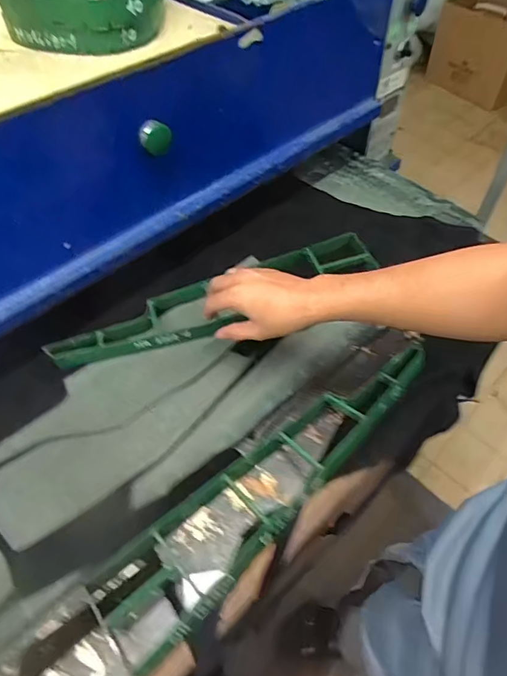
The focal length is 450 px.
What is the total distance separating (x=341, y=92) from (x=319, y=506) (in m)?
0.755

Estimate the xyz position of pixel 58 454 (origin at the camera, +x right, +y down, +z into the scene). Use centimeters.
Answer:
(-23.7, 14.2, 56.7)

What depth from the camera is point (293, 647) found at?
1.146m

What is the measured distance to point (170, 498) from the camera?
0.542 meters

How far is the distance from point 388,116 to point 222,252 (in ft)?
1.483

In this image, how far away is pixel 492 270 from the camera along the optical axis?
16.22 inches

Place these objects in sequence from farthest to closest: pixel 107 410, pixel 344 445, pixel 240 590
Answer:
1. pixel 107 410
2. pixel 344 445
3. pixel 240 590

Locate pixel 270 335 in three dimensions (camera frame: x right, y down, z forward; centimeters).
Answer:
(2.1, -0.3, 53.2)

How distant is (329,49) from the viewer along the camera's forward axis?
2.388 ft

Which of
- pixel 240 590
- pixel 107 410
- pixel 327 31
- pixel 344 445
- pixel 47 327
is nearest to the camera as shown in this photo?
pixel 240 590

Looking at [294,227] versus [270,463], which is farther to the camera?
[294,227]

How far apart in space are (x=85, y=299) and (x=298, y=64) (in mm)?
551

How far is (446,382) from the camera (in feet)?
2.052

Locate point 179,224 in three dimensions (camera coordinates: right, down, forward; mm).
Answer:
(-106, -165, 654)

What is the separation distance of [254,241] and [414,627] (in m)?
0.577

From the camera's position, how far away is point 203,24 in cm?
58.5

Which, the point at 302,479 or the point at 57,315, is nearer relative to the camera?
the point at 302,479

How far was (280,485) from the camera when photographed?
22.14 inches

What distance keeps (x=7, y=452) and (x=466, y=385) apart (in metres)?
0.616

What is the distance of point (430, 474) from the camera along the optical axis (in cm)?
158.6

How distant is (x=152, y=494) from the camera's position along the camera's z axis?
0.533 metres

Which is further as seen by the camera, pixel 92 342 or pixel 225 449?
pixel 92 342

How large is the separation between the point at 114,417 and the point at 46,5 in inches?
19.48
